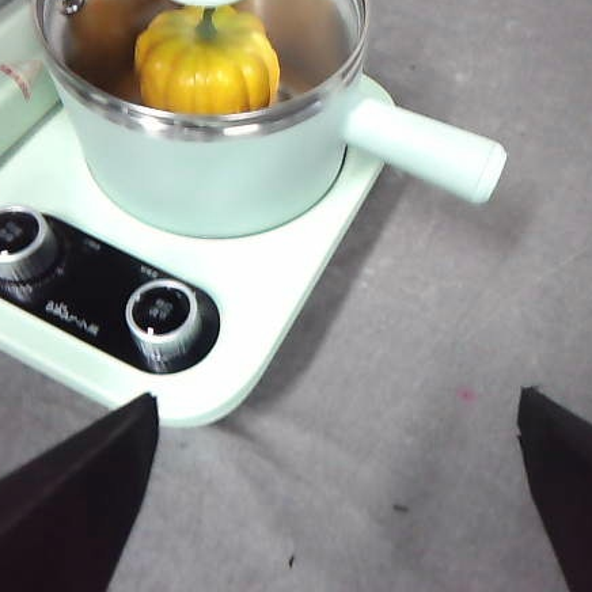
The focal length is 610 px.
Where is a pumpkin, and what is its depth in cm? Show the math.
Location: (205, 61)
Endpoints: (133, 60), (279, 60)
Size in pixels = 279 - 133 = 146 px
Actual size ≈ 8.0 cm
Distance from the camera = focal length × actual size / size in pixels = 610 × 8.0 / 146 = 33.4 cm
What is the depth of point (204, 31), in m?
0.337
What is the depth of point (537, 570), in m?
0.319
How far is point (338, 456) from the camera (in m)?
0.338
